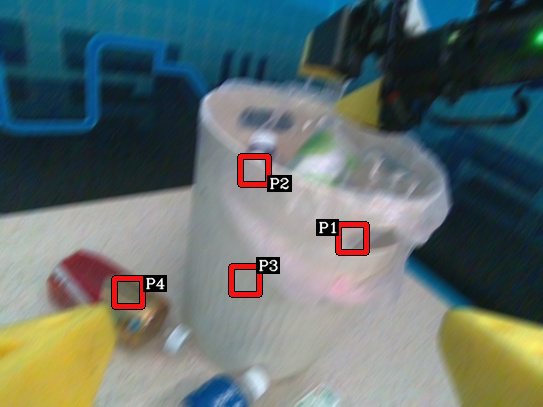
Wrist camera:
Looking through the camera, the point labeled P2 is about 25.0 cm away.
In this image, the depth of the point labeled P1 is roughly 25.7 cm.
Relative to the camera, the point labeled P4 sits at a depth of 39.6 cm.
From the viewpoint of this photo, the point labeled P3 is 31.1 cm away.
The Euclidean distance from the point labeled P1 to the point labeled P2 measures 9.2 cm.
